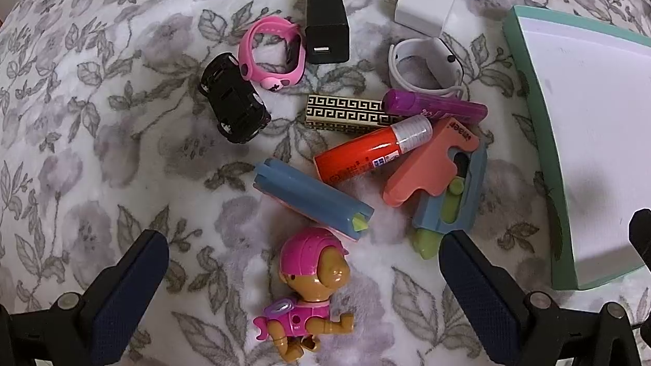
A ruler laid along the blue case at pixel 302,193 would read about 2.7 inches.
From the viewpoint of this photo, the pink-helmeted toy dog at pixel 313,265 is 6.1 inches away.
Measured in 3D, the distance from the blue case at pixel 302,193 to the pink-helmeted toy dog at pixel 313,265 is 1.5 inches.
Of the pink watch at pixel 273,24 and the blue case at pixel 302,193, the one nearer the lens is the blue case.
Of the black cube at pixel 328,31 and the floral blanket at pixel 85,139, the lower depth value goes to the black cube.
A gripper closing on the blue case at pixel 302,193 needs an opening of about 0.8 inches.
